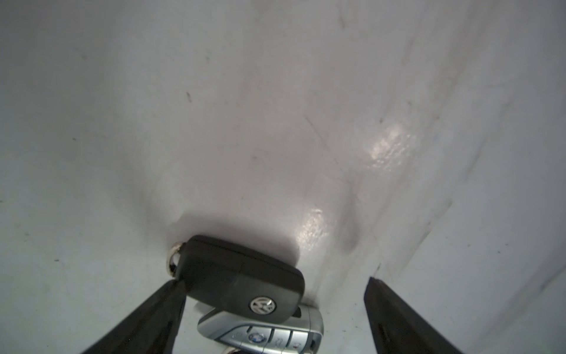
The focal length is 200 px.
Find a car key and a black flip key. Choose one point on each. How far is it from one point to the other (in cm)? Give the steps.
Car key: pixel (295, 336), depth ≈ 11.6 cm
Black flip key: pixel (236, 279), depth ≈ 9.5 cm
Offset across the image ≈ 5.1 cm
Depth offset = 11.6 − 9.5 = 2.1 cm
Total distance = √(offset across the image² + depth offset²) = √(5.1² + 2.1²) = 5.5 cm
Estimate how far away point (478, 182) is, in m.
0.090
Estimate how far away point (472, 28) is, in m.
0.066
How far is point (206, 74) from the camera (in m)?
0.071
